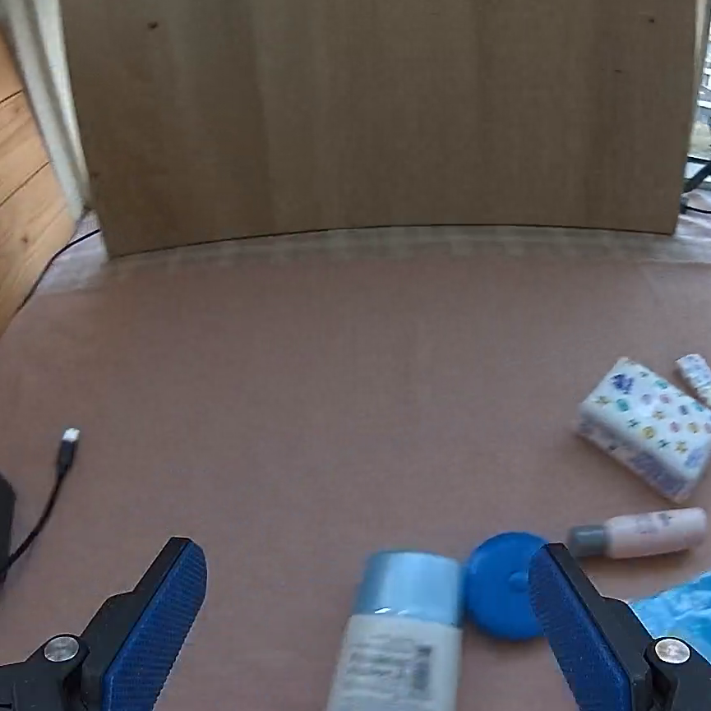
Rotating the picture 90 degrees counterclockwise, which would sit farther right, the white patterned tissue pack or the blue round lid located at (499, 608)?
The blue round lid.
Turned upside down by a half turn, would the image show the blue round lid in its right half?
No.
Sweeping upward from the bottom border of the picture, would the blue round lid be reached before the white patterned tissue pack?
Yes.
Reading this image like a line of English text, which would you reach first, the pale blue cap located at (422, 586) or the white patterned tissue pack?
The pale blue cap.
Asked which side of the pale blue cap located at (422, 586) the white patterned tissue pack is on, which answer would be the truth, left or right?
Right.
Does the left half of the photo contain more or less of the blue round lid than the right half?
Less.
